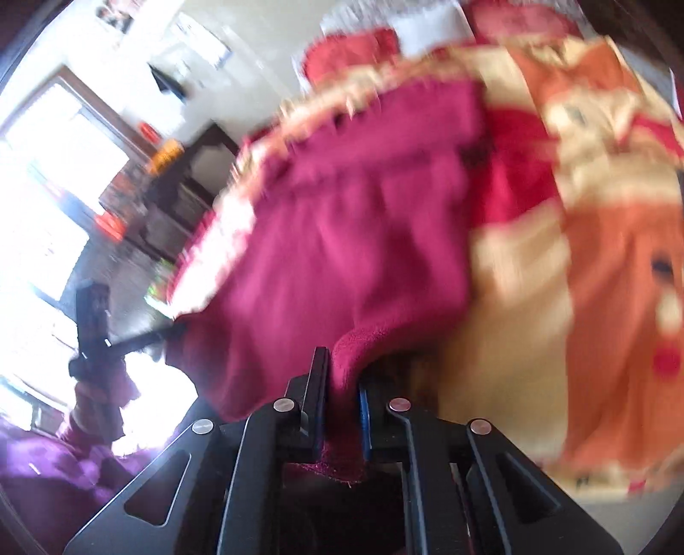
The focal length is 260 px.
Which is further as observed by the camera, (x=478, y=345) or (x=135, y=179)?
(x=135, y=179)

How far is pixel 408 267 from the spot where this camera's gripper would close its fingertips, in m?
0.089

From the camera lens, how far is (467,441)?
61 millimetres

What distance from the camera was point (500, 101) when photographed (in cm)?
22.5

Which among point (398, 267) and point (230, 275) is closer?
point (398, 267)

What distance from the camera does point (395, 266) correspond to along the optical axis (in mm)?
187

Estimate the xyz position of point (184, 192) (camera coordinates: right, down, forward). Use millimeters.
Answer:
(-1560, -935, 2137)

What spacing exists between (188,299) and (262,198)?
0.771ft

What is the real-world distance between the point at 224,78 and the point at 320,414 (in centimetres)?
194.5

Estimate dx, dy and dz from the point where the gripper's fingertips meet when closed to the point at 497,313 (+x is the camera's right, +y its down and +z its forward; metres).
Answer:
(0.094, -0.020, 0.012)

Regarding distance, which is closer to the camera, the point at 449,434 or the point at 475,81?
the point at 449,434

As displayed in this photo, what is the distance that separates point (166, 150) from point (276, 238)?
1.714 meters

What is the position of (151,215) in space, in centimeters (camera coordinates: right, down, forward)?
(-116.8, -43.8, 125.6)

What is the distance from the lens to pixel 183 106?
138.5 cm

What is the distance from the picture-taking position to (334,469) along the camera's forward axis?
3.79 inches

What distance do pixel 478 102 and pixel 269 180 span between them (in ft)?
1.174

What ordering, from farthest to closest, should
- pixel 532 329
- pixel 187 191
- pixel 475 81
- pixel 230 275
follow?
pixel 187 191, pixel 230 275, pixel 475 81, pixel 532 329

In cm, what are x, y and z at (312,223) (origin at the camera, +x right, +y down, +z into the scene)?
(-3.5, -7.4, 29.7)

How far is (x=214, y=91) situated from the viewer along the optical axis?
1.275 meters

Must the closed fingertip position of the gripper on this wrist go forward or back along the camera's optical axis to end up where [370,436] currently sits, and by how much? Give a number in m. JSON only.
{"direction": "back", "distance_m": 0.060}

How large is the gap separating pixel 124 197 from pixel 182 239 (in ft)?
2.383

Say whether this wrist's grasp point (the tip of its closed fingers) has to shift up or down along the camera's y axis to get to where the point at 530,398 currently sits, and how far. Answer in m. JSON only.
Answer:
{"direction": "down", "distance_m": 0.026}

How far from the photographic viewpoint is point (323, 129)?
0.423m

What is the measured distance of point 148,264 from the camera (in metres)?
1.926

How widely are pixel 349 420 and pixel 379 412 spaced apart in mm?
24

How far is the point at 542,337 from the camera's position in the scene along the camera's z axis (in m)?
0.120

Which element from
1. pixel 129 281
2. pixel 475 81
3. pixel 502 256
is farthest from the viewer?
pixel 129 281
